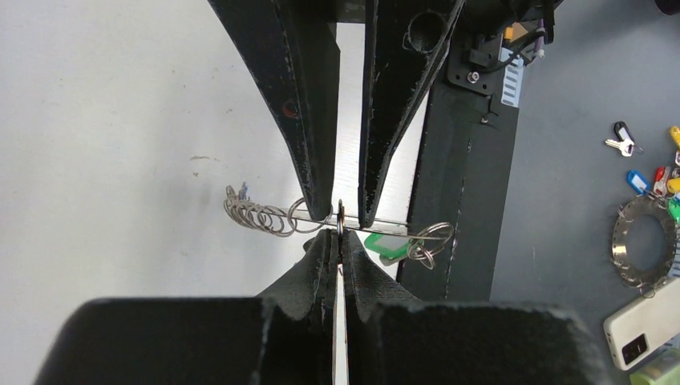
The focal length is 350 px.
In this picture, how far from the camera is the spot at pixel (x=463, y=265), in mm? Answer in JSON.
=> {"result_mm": 430}
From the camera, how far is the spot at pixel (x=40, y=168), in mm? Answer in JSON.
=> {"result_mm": 303}
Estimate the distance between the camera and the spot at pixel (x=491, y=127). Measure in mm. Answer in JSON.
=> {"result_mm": 442}
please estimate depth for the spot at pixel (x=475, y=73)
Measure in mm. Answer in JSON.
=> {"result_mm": 422}
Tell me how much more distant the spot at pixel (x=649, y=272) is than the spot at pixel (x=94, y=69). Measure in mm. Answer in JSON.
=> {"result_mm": 209}
